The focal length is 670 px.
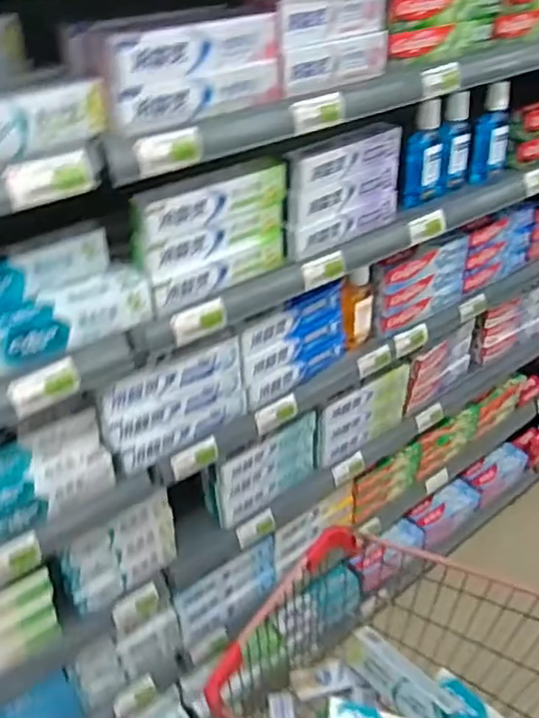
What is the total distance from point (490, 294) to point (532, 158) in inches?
11.37

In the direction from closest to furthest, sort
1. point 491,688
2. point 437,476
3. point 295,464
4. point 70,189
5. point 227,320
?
point 70,189, point 227,320, point 491,688, point 295,464, point 437,476

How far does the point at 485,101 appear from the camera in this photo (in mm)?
1135

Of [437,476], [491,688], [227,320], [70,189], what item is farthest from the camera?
[437,476]

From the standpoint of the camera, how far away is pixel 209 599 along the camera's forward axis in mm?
1248

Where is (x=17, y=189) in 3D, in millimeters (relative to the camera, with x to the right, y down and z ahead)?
(-260, -174, 672)

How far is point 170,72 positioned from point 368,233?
0.450 m

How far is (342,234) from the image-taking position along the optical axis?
102.8 cm

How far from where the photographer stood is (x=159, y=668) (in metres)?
1.243

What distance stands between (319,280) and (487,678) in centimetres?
65.6

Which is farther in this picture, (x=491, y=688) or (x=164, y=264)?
(x=491, y=688)

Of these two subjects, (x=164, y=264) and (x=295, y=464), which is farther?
(x=295, y=464)

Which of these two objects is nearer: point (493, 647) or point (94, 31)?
point (94, 31)

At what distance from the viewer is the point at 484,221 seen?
1257 millimetres

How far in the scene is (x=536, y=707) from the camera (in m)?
1.030

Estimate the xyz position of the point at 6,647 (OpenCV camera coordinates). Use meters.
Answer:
(-0.381, 0.417, 0.981)

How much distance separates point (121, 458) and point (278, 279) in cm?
34.6

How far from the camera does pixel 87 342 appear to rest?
0.831 m

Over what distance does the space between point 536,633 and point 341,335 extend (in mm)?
526

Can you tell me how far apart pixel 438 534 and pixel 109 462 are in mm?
986

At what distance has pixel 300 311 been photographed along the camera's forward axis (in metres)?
1.070

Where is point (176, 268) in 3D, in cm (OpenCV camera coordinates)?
(-12.3, -11.9, 87.5)

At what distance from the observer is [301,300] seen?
106.0 cm
